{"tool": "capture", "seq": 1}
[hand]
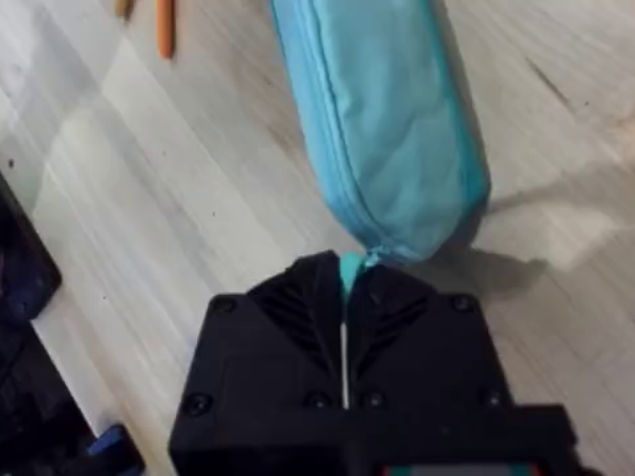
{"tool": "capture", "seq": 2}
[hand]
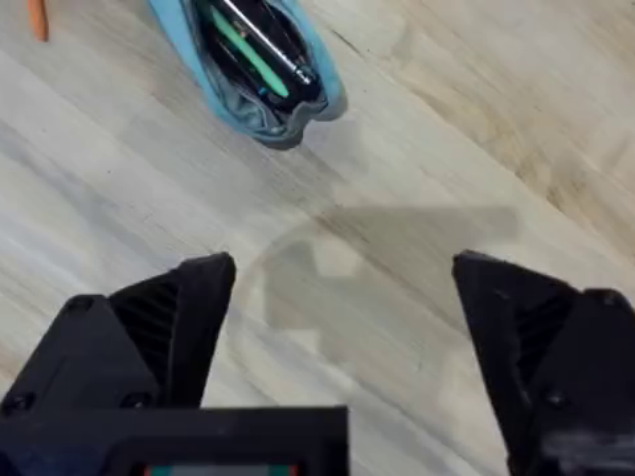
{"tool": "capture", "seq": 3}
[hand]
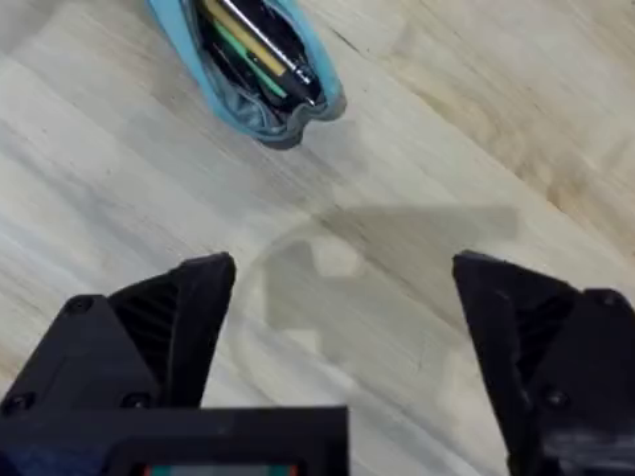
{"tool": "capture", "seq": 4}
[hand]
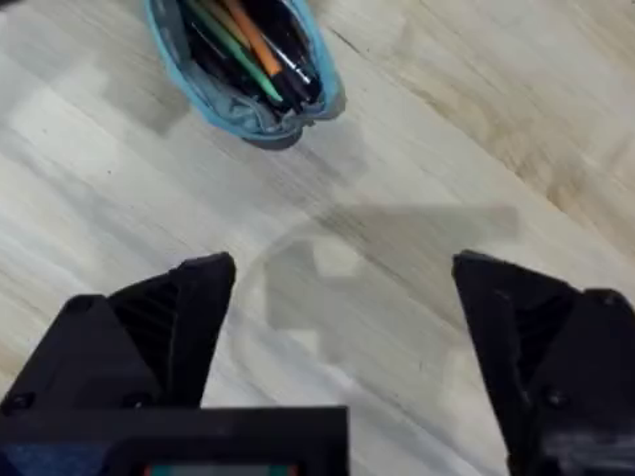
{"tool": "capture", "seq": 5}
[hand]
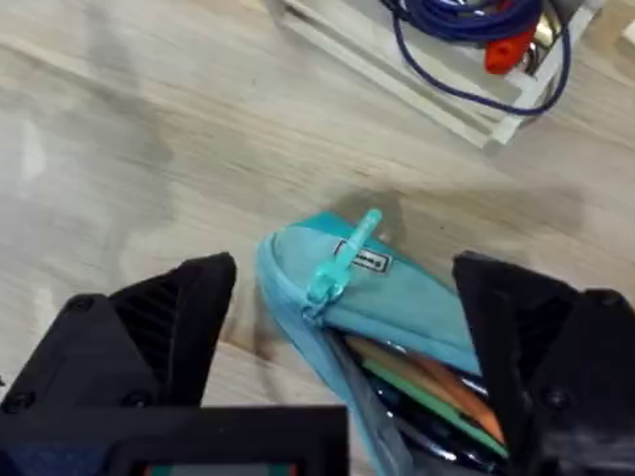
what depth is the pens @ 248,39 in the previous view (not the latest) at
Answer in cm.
I'd estimate 36.0 centimetres.
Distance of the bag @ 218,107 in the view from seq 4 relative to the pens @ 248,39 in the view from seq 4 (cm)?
About 6.5 centimetres.
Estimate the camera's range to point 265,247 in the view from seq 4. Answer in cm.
41.5 centimetres or so.
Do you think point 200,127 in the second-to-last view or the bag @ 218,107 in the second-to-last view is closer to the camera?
the bag @ 218,107 in the second-to-last view
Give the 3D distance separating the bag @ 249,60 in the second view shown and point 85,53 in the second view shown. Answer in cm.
Around 14.5 centimetres.
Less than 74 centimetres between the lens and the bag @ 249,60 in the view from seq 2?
Yep
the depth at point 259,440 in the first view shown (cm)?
Depth: 9.6 centimetres.
